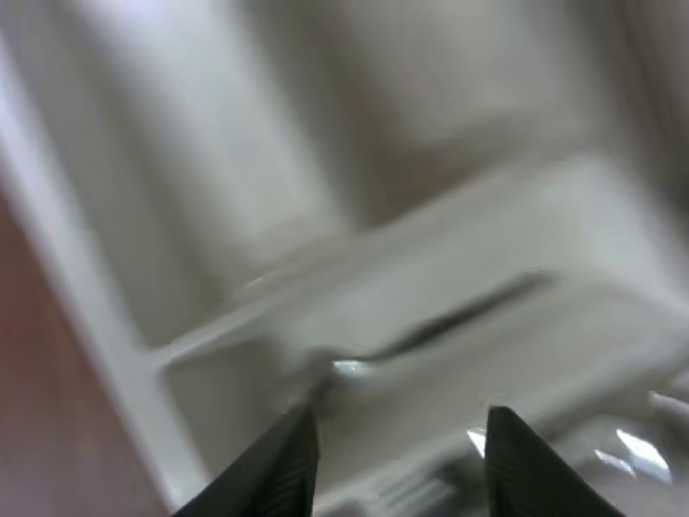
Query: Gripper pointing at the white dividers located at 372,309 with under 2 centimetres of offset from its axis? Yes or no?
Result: no
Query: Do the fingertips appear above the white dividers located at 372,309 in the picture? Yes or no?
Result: No.
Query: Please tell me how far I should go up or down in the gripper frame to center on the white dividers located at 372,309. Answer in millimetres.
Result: Move 47 millimetres down.
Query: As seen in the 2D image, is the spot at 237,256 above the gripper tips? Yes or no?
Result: Yes.
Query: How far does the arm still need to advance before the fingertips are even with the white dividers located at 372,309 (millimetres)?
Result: About 125 millimetres along the axis.
